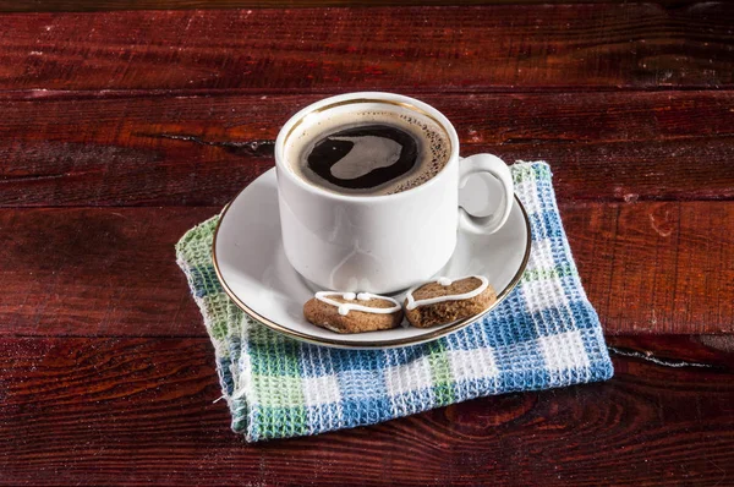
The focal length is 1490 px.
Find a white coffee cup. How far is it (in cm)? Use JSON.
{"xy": [383, 219], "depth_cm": 64.3}
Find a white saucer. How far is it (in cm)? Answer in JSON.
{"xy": [289, 291], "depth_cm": 68.0}
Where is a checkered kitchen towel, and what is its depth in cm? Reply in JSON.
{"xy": [415, 372], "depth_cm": 65.7}
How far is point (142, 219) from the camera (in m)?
0.771
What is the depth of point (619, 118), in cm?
84.5
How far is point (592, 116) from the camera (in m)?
0.847
